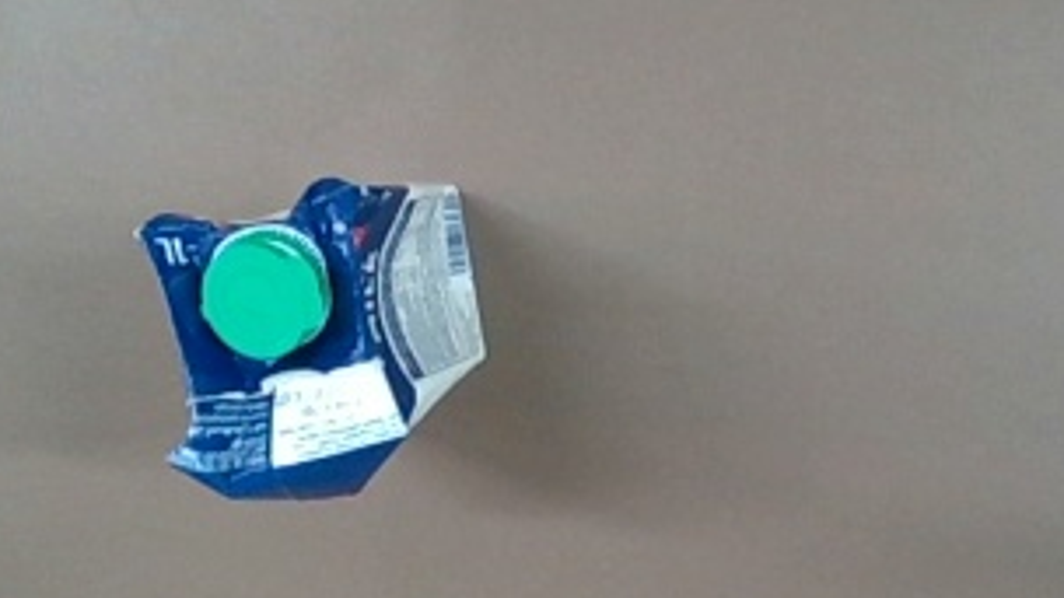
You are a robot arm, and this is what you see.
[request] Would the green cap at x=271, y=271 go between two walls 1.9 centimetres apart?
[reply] No.
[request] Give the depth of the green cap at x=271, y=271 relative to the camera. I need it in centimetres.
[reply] 34.5 centimetres.
